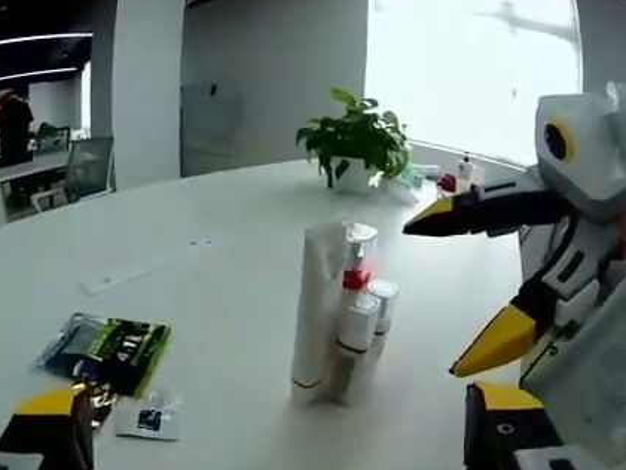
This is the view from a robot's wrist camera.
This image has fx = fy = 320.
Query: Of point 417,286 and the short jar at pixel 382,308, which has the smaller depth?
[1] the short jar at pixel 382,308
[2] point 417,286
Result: 1
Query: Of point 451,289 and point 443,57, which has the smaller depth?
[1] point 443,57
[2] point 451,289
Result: 2
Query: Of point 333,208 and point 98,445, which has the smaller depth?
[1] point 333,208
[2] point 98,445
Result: 2
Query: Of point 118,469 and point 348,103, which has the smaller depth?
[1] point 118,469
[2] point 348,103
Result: 1
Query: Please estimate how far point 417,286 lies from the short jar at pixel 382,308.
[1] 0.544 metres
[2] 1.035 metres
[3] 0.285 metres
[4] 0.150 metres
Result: 3
